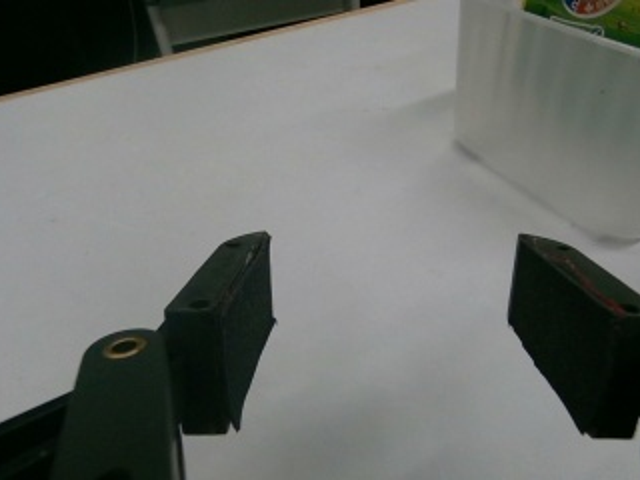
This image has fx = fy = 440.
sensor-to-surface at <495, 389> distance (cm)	16.1
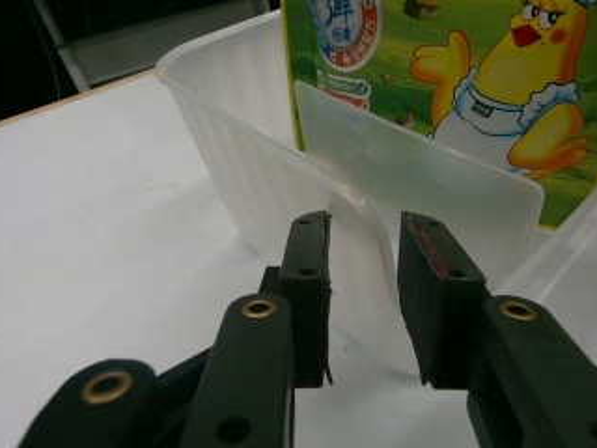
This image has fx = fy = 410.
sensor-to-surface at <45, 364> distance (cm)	17.6
